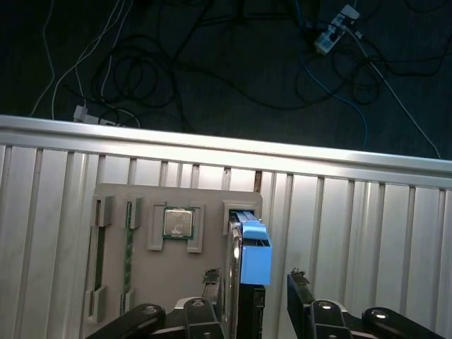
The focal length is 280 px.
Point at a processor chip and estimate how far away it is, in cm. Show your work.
Location: (178, 224)
Edges: (177, 238), (179, 208)
Span in the image = sqrt((179 - 177)^2 + (238 - 208)^2) = 30 px
True span: about 3.5 cm
Distance = focal length * true span / span in the image = 280 * 3.5 / 30 = 32.7 cm
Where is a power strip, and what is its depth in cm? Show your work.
Location: (328, 39)
Edges: (329, 24), (342, 35)
Span in the image = sqrt((342 - 329)^2 + (35 - 24)^2) = 17 px
True span: about 7.3 cm
Distance = focal length * true span / span in the image = 280 * 7.3 / 17 = 120.2 cm
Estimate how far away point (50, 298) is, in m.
0.344
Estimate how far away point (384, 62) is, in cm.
120.9
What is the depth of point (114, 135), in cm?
35.2
